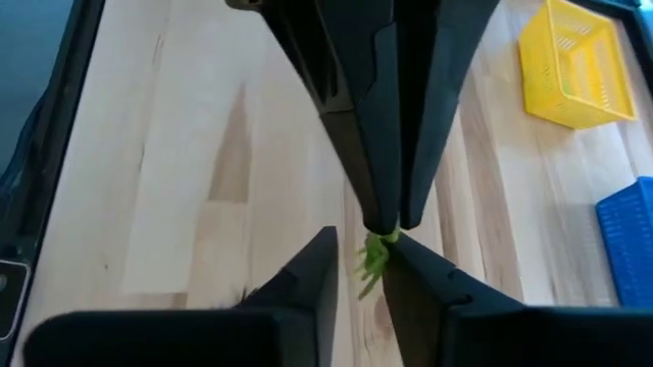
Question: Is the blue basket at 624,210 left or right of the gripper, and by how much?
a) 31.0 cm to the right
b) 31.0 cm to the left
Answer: a

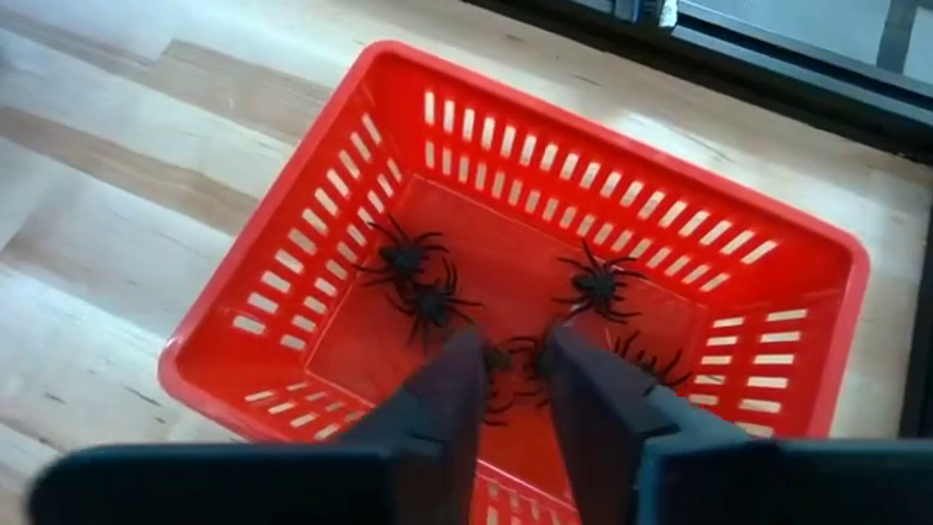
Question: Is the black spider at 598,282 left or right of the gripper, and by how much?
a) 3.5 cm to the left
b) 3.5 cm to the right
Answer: b

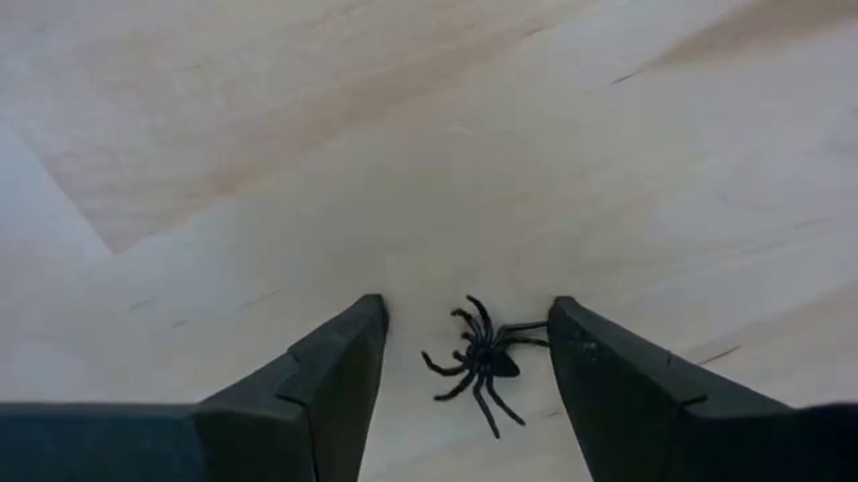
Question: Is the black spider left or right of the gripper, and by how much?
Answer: 0.3 cm to the right

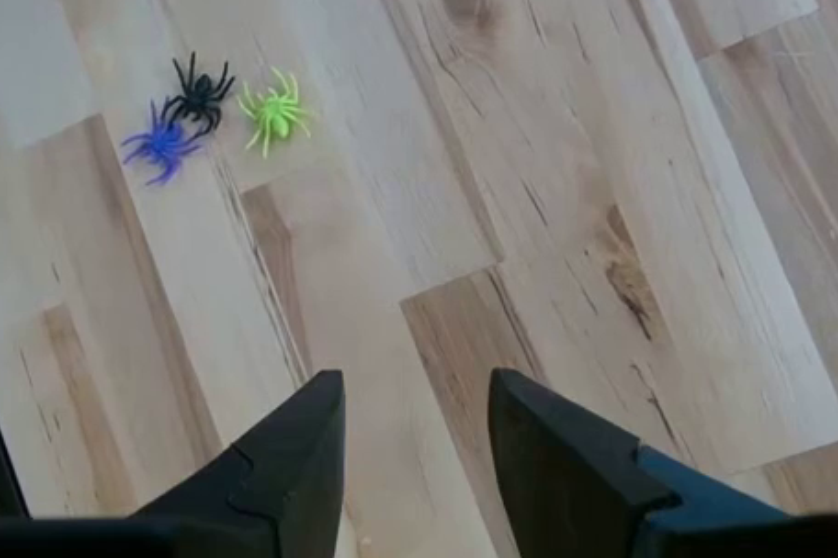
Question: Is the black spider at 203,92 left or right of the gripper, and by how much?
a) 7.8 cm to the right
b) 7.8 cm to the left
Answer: b

